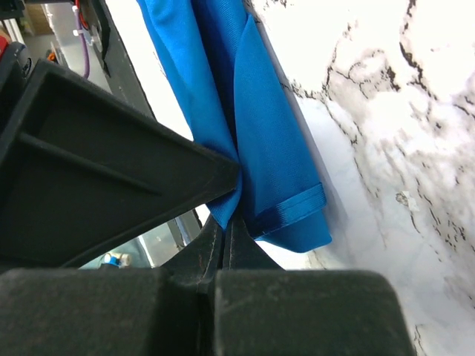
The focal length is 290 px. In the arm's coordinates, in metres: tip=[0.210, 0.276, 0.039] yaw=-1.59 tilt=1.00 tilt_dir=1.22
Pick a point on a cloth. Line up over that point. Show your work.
Cloth: pixel (215, 59)
Going straight down, the gripper lands at: (268, 199)
Gap right in the image ≈ -0.027 m
Gap up in the image ≈ 0.070 m
Image right, in the arm's axes = (cos(yaw), sin(yaw)) = (cos(-1.59), sin(-1.59)) = (-0.019, -1.000)
Image up, in the arm's axes = (-sin(yaw), cos(yaw)) = (1.000, -0.019)
Move = gap right · image right + gap up · image up = -0.027 · (-0.019, -1.000) + 0.070 · (1.000, -0.019) = (0.071, 0.026) m
Target = tip + move = (0.210, 0.276) + (0.071, 0.026) = (0.281, 0.302) m
Distance to move = √(0.071² + 0.026²) = 0.076 m
Already lined up (within 0.02 m)? 0.076 ≥ 0.02, so no
